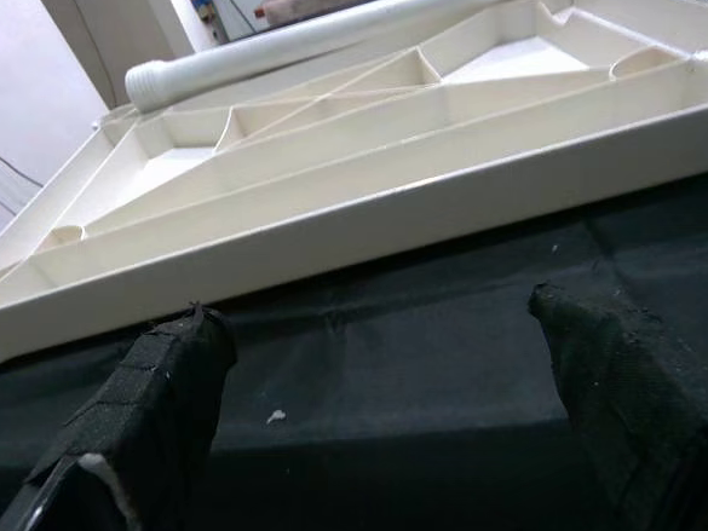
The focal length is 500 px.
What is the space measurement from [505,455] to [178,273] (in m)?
0.150

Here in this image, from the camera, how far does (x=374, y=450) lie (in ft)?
0.482

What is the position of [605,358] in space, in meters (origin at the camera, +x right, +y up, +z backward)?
(0.039, -0.015, -0.077)

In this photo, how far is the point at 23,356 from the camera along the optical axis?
0.792 ft

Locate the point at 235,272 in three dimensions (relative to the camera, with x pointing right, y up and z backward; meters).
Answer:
(-0.051, -0.003, -0.215)

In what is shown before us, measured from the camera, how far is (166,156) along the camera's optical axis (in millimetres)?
425

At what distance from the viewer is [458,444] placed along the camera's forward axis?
14.1cm

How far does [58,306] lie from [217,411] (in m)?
0.169

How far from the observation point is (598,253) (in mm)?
181

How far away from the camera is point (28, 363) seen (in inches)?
9.26

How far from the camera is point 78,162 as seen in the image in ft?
1.331

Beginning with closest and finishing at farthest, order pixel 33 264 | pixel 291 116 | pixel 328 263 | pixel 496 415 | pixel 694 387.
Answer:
pixel 694 387 < pixel 496 415 < pixel 328 263 < pixel 33 264 < pixel 291 116

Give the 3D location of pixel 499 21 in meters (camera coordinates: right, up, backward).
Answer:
(0.117, 0.196, -0.393)

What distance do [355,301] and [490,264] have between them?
56 mm

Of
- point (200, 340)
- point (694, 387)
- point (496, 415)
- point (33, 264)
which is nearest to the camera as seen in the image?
point (694, 387)

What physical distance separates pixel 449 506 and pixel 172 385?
0.329 feet

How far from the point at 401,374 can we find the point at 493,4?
350mm

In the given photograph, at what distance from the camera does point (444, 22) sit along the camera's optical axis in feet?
1.308

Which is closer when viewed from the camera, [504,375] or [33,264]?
[504,375]

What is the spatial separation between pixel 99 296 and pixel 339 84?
24.5cm

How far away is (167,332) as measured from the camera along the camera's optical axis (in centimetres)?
8.5

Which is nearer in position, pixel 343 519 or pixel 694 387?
pixel 694 387

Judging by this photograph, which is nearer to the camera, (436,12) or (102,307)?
(102,307)
